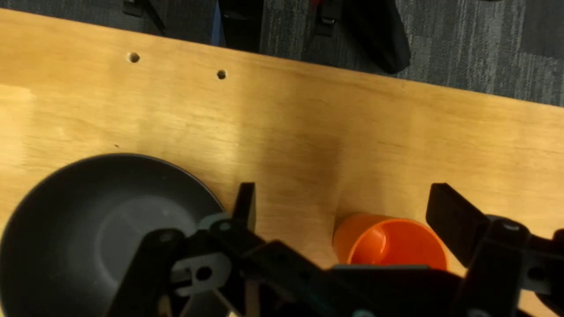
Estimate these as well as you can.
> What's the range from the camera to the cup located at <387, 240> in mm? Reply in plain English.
I'd say 321mm.
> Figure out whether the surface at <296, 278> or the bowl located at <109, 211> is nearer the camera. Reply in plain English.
the surface at <296, 278>
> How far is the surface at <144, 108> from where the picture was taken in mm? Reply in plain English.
It's 303mm away.
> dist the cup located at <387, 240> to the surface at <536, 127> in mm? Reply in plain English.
It comes to 196mm.
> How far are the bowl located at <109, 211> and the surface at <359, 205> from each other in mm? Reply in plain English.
Straight line: 234mm.
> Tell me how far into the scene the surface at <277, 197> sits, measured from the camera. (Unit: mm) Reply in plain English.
The camera is 314mm from the surface at <277, 197>.
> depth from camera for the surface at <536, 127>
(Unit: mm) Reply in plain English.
Approximately 334mm.
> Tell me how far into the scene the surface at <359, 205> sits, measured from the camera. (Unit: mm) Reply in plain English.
Roughly 320mm from the viewpoint.
